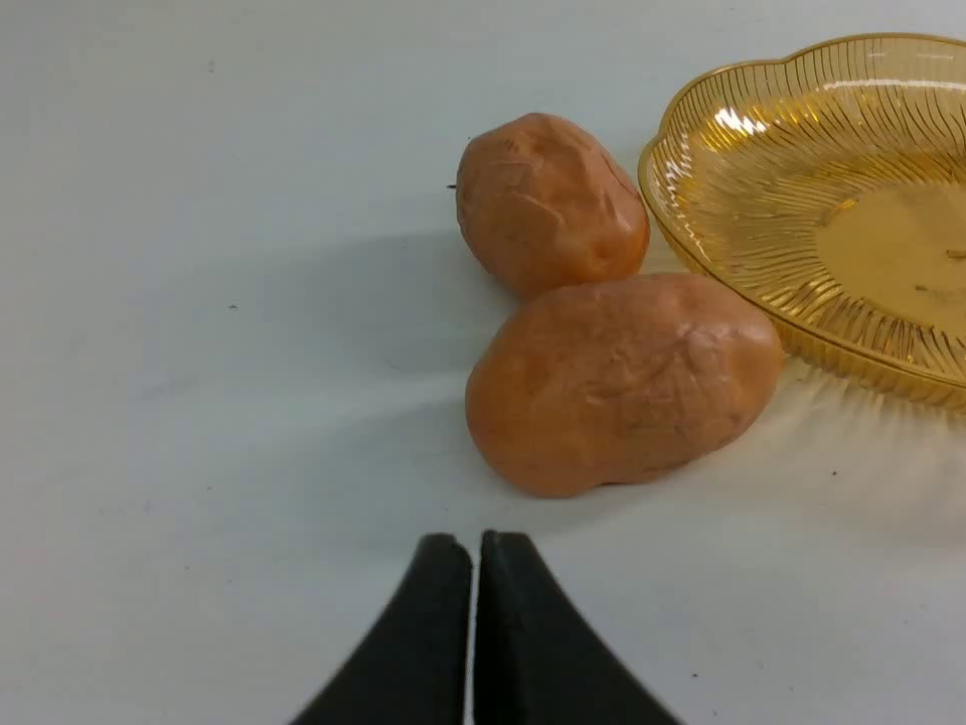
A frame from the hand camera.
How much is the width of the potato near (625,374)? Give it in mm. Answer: Approximately 61 millimeters.
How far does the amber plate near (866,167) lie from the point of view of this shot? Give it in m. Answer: Close to 0.41 meters.
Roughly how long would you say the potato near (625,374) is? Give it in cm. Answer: That's around 10 centimeters.
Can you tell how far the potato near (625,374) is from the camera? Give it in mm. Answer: The depth is 256 millimeters.
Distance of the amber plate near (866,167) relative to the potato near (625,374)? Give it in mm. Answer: 230 millimeters or so.
